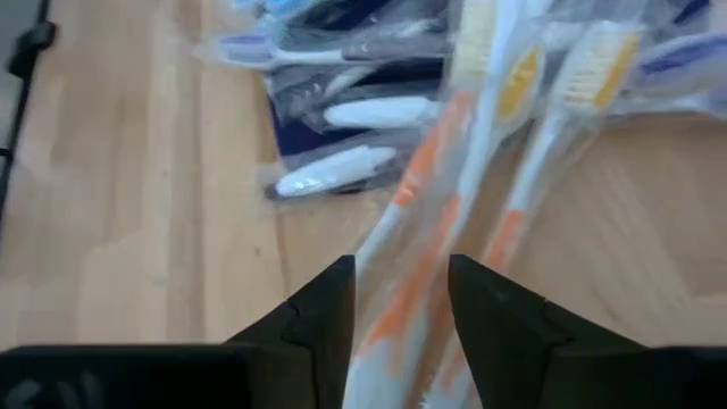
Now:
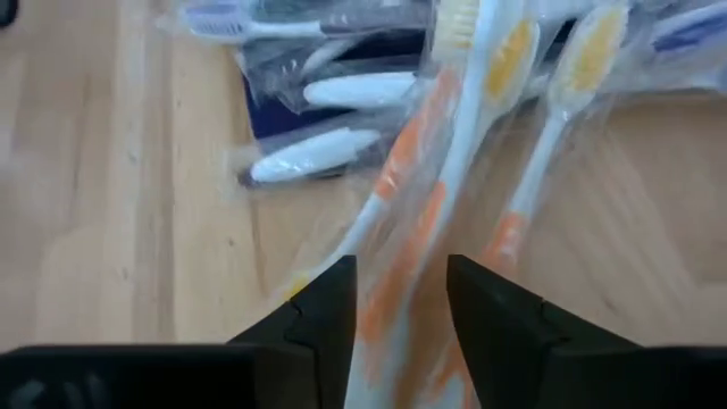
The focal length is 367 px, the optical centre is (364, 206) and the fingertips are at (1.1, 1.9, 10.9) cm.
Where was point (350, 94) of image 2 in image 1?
[370, 116]
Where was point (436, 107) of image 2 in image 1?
[452, 126]
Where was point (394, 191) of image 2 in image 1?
[413, 201]
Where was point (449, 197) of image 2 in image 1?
[465, 205]
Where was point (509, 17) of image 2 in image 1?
[519, 47]
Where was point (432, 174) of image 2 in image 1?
[448, 185]
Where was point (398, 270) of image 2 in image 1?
[416, 273]
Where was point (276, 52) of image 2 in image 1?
[301, 78]
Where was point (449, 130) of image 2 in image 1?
[464, 146]
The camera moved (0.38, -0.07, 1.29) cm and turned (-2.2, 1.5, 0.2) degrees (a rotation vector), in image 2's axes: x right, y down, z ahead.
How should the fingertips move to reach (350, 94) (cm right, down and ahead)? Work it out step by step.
In image 1: (370, 116)
Lens distortion: small
Corrected for the turn = (370, 116) rotated by (2.2, -1.5, -0.2) degrees = (360, 101)
Disparity in x = 360 - 350 = 10 px
Pixels from centre = 360 - 364 = -4 px
Depth = (focal length * move right - pixels from centre * move ahead) / disparity = (367 * 0.38 - (-4) * 1.29) / 10 = (139.46 - (-5.16)) / 10 = 144.62 / 10 = 14.5 cm
Right of the camera = (x - centre x) * depth / focal length = (350 - 364) * 14.5 / 367 = -0.6 cm
Down from the camera = (y - centre y) * depth / focal length = (94 - 206) * 14.5 / 367 = -4.4 cm
From the fingertips = (right, down, depth) - fingertips = (-0.6, -4.4, 14.5) - (1.1, 1.9, 10.9) = (-1.7, -6.3, 3.6) cm
Between the fingers? no
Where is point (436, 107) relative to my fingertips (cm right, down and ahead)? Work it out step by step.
In image 1: (452, 126)
Lens distortion: small
Corrected for the turn = (452, 126) rotated by (2.2, -1.5, -0.2) degrees = (442, 111)
Disparity in x = 442 - 436 = 6 px, too small to triangulate
Depth by eye ≈ 12.1 cm
Right of the camera = (x - centre x) * depth / focal length = (436 - 364) * 12.1 / 367 = 2.4 cm
Down from the camera = (y - centre y) * depth / focal length = (107 - 206) * 12.1 / 367 = -3.3 cm
From the fingertips = (right, down, depth) - fingertips = (2.4, -3.3, 12.1) - (1.1, 1.9, 10.9) = (1.3, -5.2, 1.2) cm
Between the fingers? no
